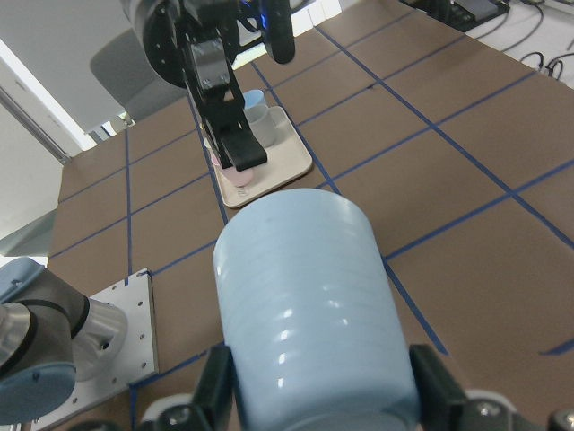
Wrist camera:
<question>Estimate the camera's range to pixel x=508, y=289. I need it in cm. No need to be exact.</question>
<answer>59</answer>
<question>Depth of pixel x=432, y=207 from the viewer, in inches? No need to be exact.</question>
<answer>29</answer>
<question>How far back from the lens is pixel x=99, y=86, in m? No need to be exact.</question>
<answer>2.29</answer>
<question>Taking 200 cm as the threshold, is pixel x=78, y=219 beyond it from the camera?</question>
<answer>No.</answer>
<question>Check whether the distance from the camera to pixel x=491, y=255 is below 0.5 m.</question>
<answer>No.</answer>
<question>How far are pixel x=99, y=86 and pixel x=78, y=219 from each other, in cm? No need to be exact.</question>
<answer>143</answer>
